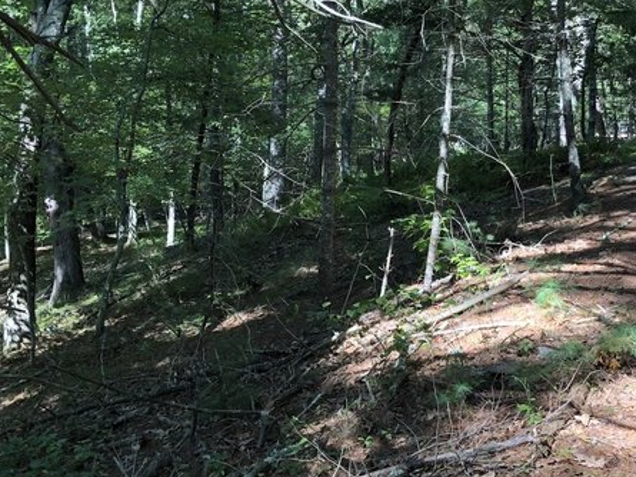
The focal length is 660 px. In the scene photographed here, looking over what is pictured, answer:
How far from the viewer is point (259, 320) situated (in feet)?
32.8

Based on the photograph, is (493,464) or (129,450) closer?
(493,464)

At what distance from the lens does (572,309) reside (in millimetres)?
5963

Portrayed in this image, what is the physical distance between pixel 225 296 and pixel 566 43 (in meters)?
5.81

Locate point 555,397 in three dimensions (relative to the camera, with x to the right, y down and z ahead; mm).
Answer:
(1686, 1124, 4662)

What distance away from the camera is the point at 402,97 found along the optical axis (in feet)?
43.7

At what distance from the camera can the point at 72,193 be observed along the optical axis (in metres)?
13.5

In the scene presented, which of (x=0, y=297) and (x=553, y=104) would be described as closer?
(x=0, y=297)

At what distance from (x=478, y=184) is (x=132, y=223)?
878 centimetres

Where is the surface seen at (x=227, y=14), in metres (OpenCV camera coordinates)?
(-1.76, -4.42, 12.95)

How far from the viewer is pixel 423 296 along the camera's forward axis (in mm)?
7421

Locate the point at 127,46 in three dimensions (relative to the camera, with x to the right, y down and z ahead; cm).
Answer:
(-351, -360, 1246)

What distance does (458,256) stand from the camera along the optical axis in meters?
7.67

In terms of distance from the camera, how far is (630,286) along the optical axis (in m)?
6.38

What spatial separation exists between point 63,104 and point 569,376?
299 inches

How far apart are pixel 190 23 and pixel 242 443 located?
26.8 feet

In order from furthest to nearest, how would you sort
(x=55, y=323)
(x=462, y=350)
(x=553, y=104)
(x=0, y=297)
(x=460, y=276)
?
(x=553, y=104) > (x=0, y=297) > (x=55, y=323) > (x=460, y=276) > (x=462, y=350)

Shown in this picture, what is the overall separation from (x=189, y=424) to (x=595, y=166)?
35.3 ft

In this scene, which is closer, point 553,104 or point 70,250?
point 70,250

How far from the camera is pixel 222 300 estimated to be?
912 centimetres

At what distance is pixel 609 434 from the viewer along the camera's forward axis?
4251 millimetres

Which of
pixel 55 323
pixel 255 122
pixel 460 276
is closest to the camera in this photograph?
pixel 460 276

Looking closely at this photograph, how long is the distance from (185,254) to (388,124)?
679 cm
